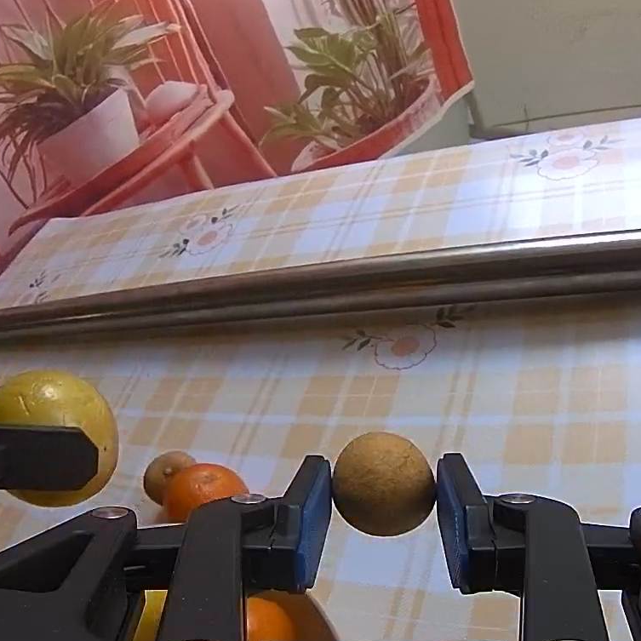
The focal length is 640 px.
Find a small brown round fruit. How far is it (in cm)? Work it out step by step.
Pixel: (381, 477)
Edge pixels: (384, 432), (384, 535)
Apparent size = 535 - 432 = 103 px
True size ~ 2.2 cm
Distance from the camera = focal length * true size / apparent size = 640 * 2.2 / 103 = 13.7 cm
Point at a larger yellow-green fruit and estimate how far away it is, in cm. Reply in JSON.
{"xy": [41, 397], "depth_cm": 19.5}
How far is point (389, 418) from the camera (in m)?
0.281
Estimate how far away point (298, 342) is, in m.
0.341
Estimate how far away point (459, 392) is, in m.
0.277
